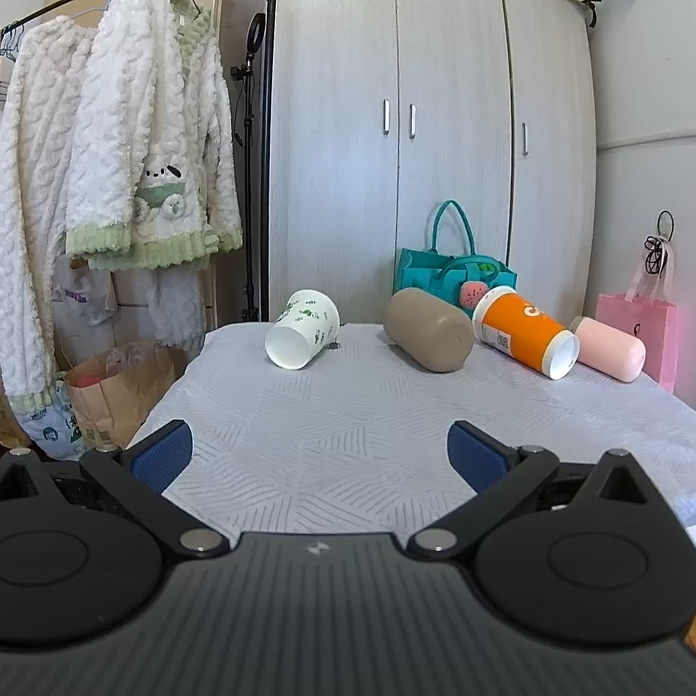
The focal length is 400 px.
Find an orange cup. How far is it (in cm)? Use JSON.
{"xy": [525, 340], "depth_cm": 42.8}
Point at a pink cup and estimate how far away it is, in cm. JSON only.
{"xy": [608, 348], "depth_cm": 40.7}
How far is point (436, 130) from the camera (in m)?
0.94
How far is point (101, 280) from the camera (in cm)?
109.3
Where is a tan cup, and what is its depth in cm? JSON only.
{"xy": [429, 338], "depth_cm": 40.1}
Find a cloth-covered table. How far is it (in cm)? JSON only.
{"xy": [364, 429], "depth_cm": 31.3}
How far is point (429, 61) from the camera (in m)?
0.87
